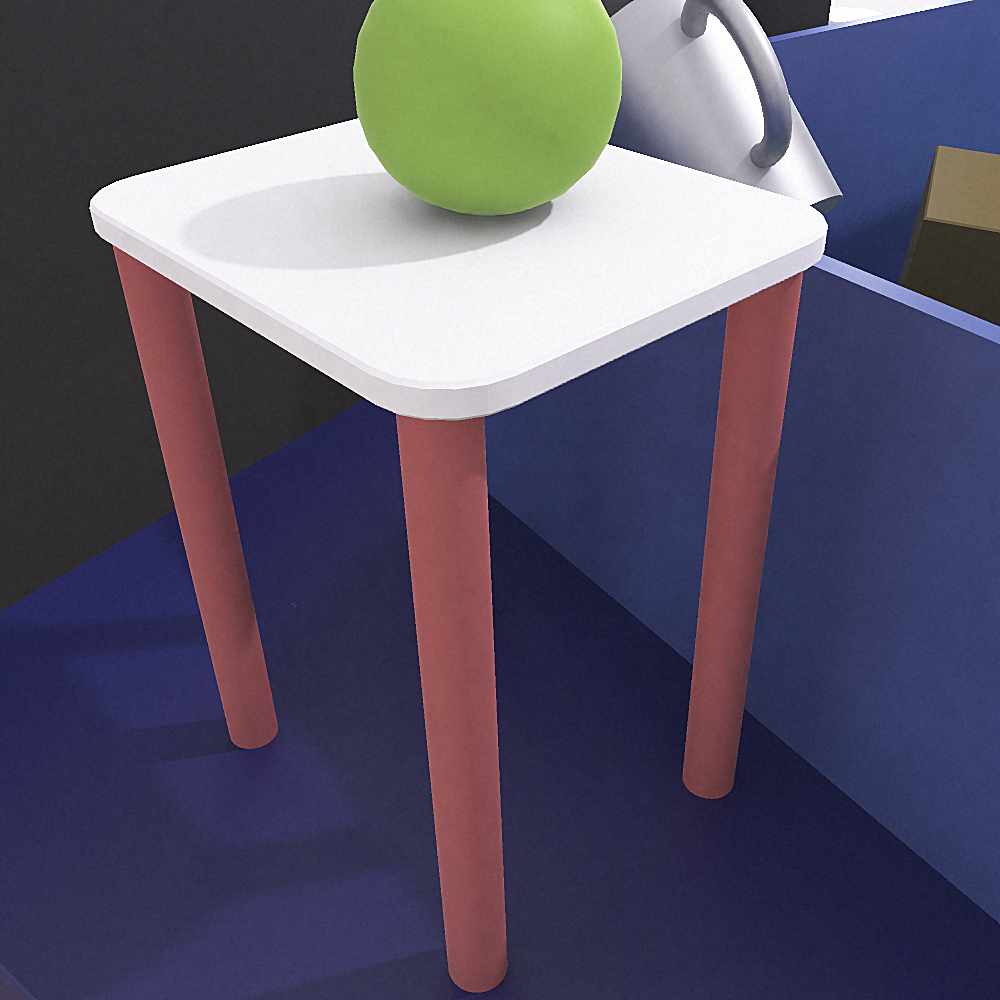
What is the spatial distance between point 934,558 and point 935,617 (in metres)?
0.02

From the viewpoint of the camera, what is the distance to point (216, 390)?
74.0 centimetres

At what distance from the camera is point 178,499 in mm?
329

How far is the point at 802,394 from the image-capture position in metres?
0.32

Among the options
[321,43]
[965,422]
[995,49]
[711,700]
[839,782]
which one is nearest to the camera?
[965,422]

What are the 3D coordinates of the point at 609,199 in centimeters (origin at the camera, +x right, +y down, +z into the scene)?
(2.7, -7.4, 27.1)

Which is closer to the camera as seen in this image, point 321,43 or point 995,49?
point 995,49

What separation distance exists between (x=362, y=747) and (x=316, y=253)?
0.20m

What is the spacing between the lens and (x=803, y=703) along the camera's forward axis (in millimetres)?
367

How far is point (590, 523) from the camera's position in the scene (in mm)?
445

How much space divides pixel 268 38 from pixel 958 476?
548mm

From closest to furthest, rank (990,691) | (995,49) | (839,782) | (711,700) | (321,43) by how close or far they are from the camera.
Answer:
1. (990,691)
2. (711,700)
3. (839,782)
4. (995,49)
5. (321,43)

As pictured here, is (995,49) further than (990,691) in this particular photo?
Yes

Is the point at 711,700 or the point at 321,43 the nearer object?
the point at 711,700

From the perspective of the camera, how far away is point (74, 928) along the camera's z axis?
33.1 cm

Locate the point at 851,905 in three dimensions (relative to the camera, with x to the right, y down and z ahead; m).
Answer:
(0.105, 0.121, 0.330)

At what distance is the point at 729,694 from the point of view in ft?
1.11

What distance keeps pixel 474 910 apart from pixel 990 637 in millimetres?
153

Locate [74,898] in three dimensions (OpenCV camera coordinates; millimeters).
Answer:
(-131, 123, 340)

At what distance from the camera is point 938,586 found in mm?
299

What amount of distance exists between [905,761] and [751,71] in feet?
0.78

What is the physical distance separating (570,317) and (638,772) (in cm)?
20.6

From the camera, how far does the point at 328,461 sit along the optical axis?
1.776 feet
